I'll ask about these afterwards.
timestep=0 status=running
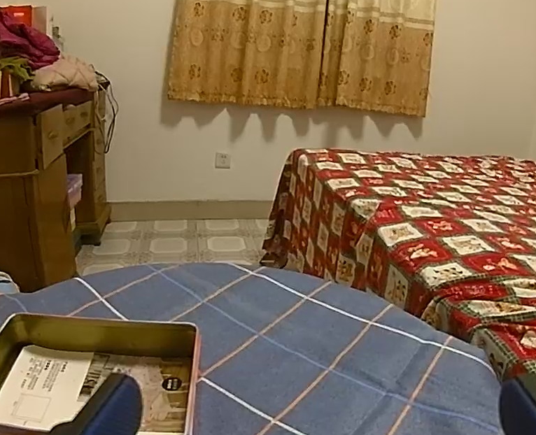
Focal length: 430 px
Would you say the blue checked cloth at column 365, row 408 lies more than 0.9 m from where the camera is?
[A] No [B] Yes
[A]
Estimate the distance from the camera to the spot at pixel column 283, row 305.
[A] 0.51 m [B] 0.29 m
[A]
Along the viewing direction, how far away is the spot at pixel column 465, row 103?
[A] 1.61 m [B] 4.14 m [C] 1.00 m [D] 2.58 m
[D]
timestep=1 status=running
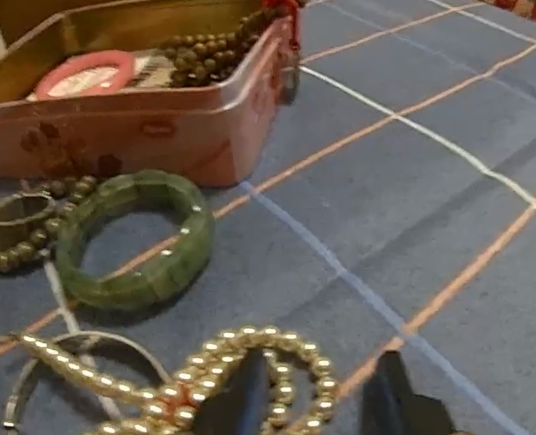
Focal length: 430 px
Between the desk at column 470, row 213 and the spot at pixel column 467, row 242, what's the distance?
0.02 m
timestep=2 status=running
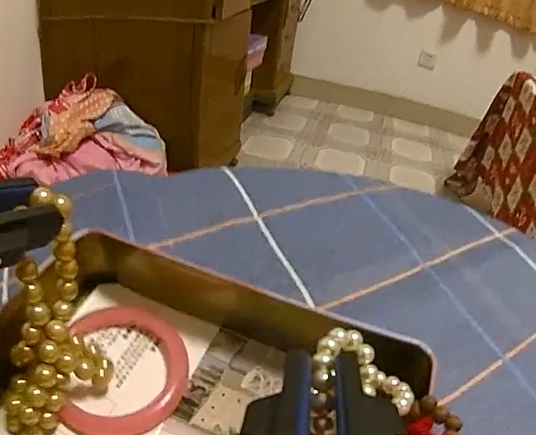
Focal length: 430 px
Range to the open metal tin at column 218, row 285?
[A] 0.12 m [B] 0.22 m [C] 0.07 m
[B]
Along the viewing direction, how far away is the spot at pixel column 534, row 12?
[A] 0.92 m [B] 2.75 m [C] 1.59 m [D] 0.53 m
[C]
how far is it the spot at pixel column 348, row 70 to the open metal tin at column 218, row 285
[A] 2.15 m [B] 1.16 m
[A]
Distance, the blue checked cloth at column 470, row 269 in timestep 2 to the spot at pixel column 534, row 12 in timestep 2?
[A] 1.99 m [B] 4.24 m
[A]
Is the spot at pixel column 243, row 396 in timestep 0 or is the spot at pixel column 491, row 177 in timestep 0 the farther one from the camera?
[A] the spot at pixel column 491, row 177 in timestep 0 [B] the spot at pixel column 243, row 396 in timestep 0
[A]
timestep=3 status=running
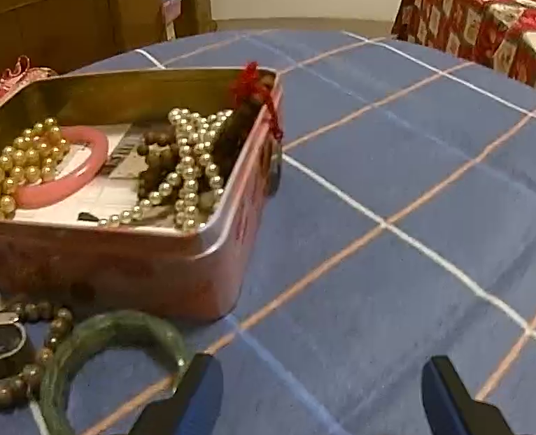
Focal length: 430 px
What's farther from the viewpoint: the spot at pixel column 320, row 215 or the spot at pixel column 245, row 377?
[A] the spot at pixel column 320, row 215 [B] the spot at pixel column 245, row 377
[A]
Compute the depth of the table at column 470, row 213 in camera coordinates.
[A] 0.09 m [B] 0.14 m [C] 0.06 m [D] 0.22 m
[D]
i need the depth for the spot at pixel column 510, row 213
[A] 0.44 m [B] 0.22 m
[B]
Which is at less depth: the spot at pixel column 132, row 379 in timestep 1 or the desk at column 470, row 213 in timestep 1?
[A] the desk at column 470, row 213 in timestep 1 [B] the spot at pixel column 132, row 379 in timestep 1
[B]
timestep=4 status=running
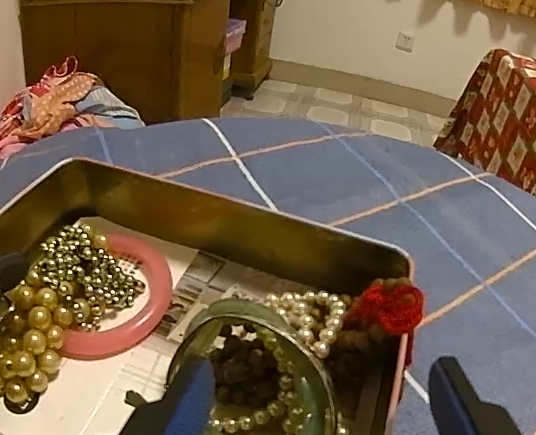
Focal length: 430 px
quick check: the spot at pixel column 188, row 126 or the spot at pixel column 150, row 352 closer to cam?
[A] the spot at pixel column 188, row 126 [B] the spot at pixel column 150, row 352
[B]
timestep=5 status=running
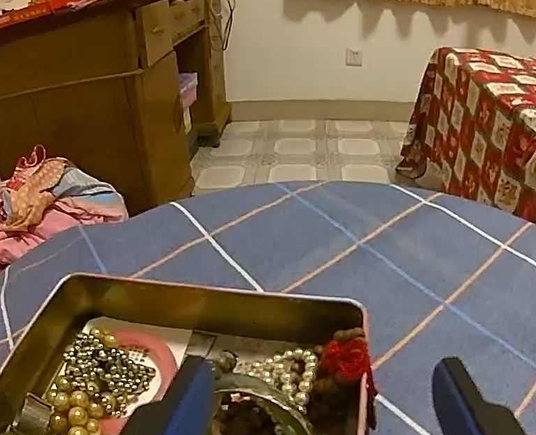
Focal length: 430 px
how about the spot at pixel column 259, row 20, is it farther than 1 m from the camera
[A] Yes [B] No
[A]
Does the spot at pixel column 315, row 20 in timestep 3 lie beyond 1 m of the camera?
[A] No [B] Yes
[B]
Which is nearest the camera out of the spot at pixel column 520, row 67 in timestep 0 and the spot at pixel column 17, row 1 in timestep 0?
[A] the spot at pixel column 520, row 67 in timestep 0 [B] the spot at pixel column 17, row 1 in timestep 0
[B]
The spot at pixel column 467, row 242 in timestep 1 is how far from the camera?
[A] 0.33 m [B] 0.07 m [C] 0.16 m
[C]
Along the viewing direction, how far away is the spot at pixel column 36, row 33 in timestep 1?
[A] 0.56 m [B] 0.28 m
[B]
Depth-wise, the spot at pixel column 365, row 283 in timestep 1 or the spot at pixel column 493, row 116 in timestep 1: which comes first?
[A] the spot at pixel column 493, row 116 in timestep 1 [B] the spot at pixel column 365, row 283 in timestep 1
[B]
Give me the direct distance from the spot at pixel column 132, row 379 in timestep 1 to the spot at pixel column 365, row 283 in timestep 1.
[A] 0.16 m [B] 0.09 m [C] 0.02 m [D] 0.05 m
[B]
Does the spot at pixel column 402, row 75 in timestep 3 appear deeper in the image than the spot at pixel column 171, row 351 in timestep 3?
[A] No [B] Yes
[B]
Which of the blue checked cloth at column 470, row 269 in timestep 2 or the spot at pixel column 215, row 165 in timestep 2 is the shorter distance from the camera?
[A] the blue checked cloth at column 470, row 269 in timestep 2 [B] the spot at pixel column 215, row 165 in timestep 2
[A]
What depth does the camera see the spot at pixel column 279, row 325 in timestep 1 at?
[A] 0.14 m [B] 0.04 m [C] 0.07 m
[A]
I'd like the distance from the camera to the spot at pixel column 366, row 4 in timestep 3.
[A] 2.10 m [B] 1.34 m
[A]
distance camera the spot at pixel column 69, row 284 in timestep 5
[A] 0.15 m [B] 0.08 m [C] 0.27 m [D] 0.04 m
[C]
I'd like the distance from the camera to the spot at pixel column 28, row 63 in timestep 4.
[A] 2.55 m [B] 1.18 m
[B]
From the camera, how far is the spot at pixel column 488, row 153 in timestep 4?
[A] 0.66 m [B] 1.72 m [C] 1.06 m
[C]
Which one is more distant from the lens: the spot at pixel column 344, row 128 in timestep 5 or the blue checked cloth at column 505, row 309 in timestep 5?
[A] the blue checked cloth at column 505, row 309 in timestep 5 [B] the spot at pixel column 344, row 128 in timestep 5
[B]
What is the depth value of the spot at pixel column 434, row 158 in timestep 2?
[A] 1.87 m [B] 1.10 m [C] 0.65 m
[A]
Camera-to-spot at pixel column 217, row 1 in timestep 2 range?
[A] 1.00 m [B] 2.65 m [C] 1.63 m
[A]
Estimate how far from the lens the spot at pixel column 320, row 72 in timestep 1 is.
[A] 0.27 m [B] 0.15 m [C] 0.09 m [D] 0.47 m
[A]
